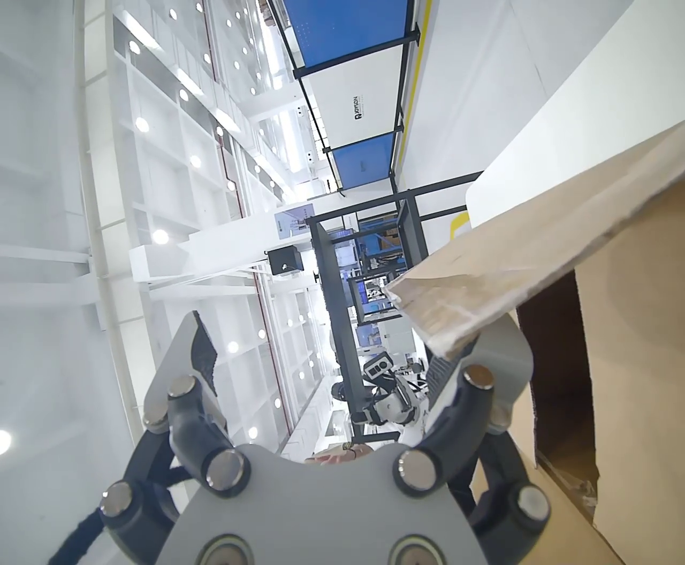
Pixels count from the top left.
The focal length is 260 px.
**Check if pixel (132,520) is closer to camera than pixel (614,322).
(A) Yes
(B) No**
A

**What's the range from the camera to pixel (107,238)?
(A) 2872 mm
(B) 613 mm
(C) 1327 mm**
A

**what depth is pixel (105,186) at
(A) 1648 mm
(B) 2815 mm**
B

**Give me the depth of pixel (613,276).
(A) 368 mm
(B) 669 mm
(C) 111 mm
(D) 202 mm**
C

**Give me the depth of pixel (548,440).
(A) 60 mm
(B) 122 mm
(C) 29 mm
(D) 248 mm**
D

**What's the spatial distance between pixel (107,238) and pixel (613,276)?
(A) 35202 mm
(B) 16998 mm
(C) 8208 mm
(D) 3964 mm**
D

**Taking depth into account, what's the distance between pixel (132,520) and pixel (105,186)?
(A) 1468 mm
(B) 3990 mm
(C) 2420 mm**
B

